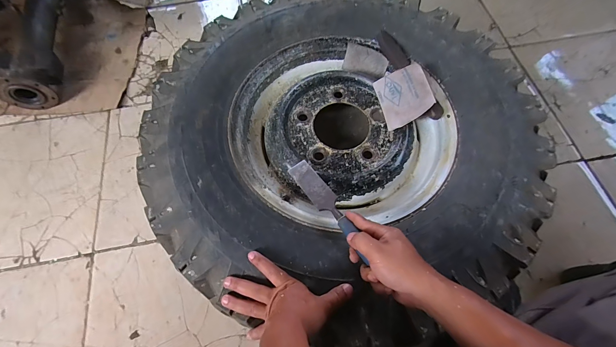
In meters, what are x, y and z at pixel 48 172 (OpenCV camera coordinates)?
(-0.653, -0.002, 0.735)

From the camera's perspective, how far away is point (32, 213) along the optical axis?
0.688 metres

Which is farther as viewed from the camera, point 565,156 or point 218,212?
point 565,156

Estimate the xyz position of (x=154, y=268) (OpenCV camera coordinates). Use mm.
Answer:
(-333, 206, 634)

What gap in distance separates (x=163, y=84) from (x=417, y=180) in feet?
1.783

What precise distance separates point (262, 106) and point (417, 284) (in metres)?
0.476

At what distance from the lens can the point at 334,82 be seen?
646 mm

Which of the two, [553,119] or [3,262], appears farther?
[553,119]

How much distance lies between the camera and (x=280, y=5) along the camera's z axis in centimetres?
67.9

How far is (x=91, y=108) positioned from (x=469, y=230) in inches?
38.25

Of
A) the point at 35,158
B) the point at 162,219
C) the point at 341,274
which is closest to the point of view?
the point at 341,274

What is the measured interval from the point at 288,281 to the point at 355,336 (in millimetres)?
122

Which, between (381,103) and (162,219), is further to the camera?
(381,103)

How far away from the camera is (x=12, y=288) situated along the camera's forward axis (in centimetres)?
62.0

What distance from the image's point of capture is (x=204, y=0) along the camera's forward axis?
101.5 cm

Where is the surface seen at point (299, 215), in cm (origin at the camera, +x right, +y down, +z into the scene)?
(-1.4, 7.2, 50.6)

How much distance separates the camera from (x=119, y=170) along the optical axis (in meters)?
0.735

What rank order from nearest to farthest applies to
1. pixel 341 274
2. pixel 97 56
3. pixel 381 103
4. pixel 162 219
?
pixel 341 274 → pixel 162 219 → pixel 381 103 → pixel 97 56

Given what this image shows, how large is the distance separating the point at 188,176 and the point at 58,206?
0.448 meters

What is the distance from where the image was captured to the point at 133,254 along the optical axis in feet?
2.121

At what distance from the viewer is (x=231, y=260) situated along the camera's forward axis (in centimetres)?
44.5

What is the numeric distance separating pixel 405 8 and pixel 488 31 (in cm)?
45.1

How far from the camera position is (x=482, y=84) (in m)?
0.575
